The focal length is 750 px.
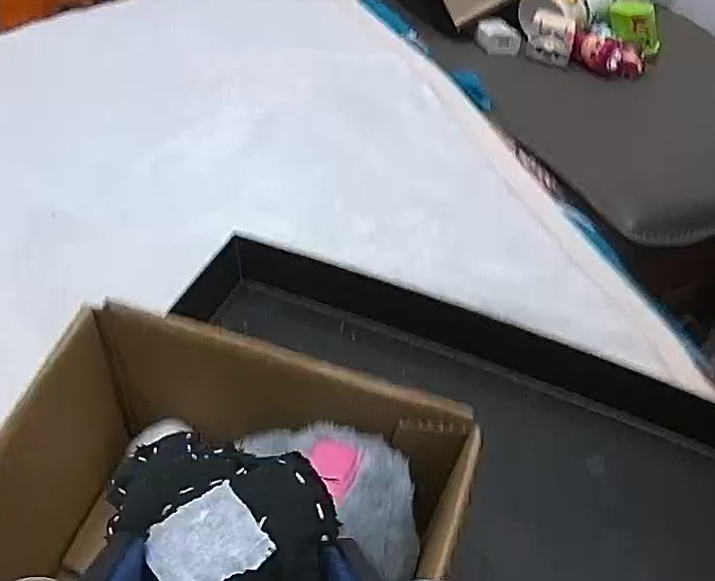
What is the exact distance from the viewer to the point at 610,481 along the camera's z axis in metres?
0.346

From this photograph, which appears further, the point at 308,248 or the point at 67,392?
the point at 308,248

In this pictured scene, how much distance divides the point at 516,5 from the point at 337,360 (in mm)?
532

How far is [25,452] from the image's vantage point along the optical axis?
24.0 cm

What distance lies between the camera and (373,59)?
1.971 feet

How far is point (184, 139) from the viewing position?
1.710ft

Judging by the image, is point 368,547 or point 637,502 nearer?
point 368,547

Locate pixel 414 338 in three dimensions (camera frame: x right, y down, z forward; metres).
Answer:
(0.030, 0.025, 0.397)

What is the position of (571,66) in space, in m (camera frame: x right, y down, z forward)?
(0.219, -0.225, 0.708)

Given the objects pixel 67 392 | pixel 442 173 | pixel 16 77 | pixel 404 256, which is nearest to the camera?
pixel 67 392

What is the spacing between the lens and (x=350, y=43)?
61.7 cm

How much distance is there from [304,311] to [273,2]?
0.394 metres

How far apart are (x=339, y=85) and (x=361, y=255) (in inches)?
7.44

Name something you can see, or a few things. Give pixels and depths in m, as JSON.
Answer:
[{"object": "box", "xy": [35, 474], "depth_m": 0.249}, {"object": "black stitched soft toy", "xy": [216, 544], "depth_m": 0.126}]

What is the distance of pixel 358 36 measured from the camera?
0.626m

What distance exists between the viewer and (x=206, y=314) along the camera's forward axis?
1.310ft

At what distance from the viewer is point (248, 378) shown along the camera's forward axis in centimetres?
27.3

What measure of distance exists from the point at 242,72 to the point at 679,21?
58.3 centimetres
